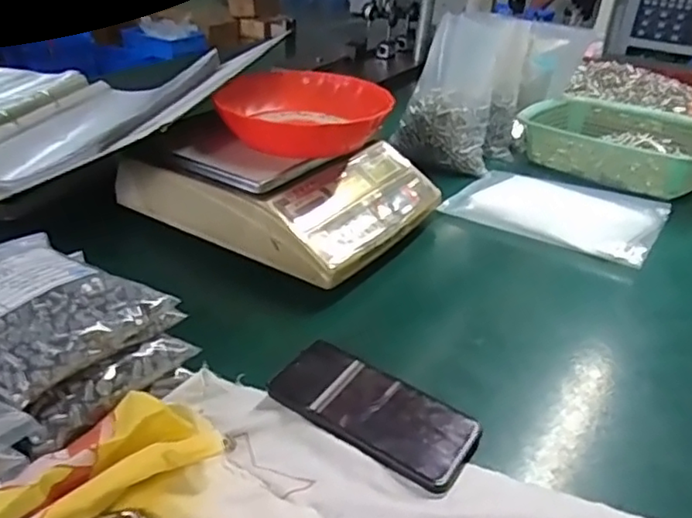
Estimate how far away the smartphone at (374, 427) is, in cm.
49.1
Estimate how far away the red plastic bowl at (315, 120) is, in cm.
76.9
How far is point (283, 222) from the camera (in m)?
0.731
